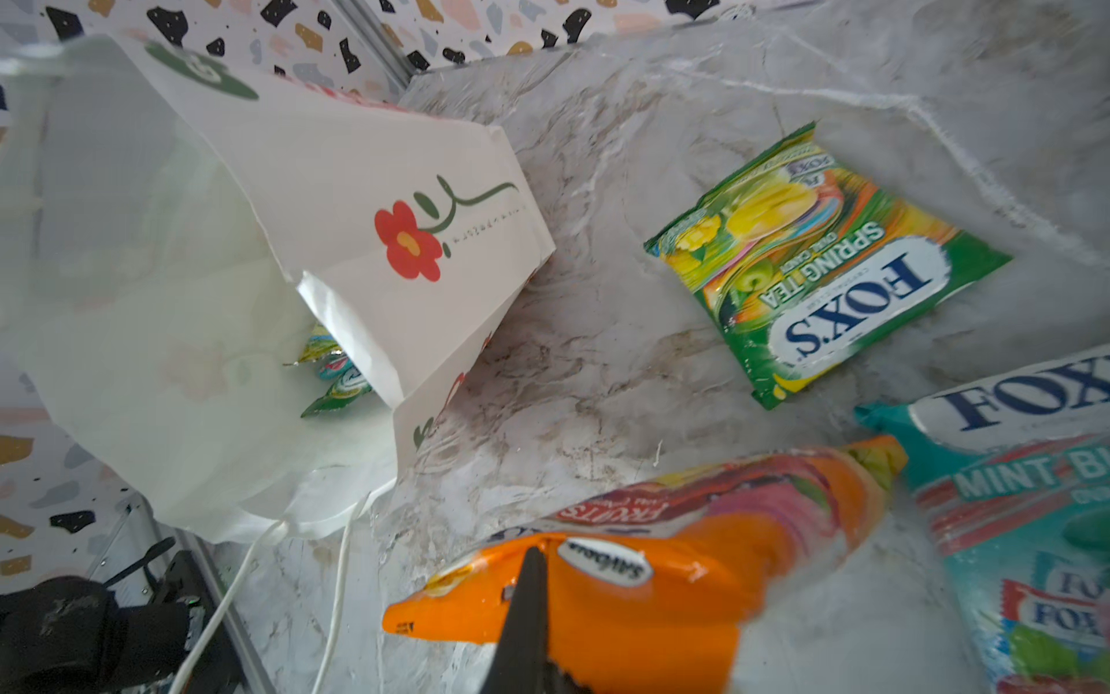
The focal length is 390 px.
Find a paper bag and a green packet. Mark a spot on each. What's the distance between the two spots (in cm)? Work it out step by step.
Paper bag: at (144, 331), depth: about 22.2 cm
Green packet: at (811, 261), depth: about 23.3 cm
Gap in the image plane: about 39.1 cm
Depth gap = 23.3 - 22.2 = 1.1 cm
Total distance = sqrt(gap in the image plane^2 + depth gap^2) = sqrt(39.1^2 + 1.1^2) = 39.1 cm
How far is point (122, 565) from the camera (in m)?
0.52
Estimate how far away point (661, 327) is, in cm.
29.4
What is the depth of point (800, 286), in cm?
23.2
